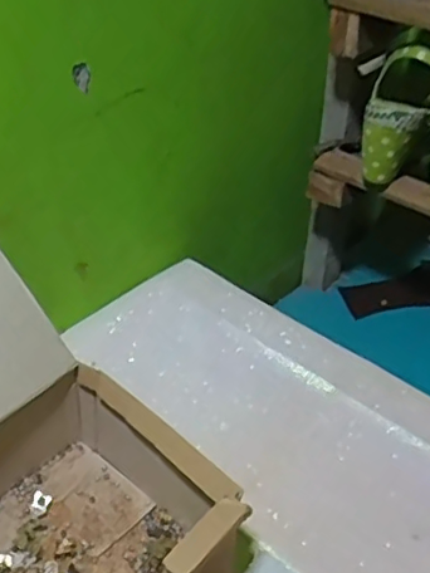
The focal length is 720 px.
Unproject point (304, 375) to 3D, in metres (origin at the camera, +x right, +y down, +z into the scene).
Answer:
(0.091, 0.091, 0.731)

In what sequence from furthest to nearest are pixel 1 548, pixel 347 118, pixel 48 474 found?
pixel 347 118 → pixel 48 474 → pixel 1 548

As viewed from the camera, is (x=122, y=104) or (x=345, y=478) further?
(x=122, y=104)

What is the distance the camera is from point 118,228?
2.595 ft

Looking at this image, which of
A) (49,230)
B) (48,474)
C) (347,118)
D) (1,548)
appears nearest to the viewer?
(1,548)

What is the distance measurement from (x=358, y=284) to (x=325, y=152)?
0.800 feet

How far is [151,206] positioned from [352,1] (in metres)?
0.295

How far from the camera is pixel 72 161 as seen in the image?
27.22 inches

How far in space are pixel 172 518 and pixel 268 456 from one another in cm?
11.6

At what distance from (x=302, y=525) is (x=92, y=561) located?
182 mm

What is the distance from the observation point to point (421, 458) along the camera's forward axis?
655mm

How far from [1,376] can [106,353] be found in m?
0.184

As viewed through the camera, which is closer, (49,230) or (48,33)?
(48,33)

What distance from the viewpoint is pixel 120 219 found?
0.787 meters

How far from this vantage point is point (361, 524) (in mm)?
611

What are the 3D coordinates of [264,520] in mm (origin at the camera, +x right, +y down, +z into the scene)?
(43, 202, 607)

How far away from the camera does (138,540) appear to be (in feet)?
1.911

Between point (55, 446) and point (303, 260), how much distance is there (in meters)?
0.519

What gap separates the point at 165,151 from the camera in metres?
0.798

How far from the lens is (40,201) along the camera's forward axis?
0.687 metres

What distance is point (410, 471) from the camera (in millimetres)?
643

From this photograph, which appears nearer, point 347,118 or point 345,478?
point 345,478

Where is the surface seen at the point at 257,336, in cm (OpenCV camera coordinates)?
(4.5, 5.4, 76.9)
